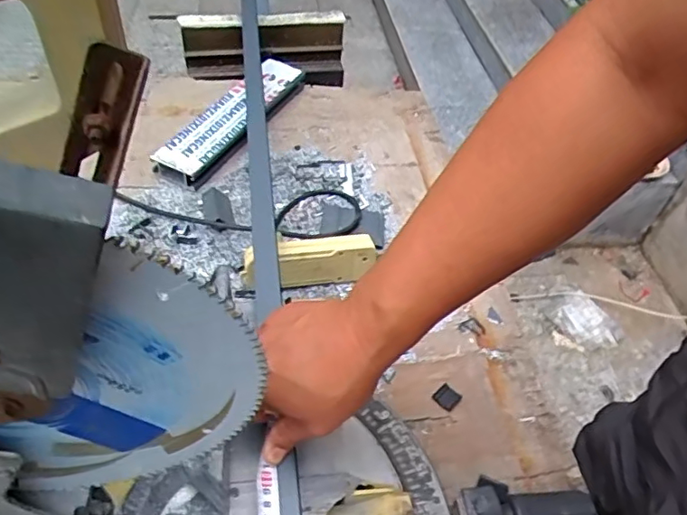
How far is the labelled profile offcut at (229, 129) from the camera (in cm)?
94.6
